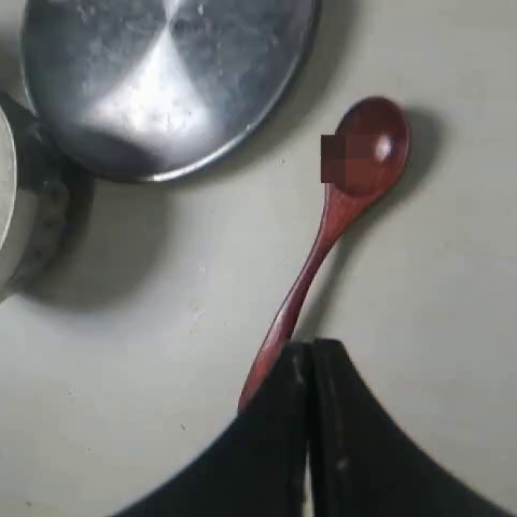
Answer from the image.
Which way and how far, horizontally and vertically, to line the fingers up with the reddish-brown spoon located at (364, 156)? right by 2.5 cm, up by 2.1 cm
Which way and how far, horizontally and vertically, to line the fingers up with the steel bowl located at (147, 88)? left by 9.6 cm, up by 4.4 cm
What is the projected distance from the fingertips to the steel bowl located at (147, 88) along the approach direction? 22.4 cm
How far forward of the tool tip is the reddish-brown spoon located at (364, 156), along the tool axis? 14.2 cm
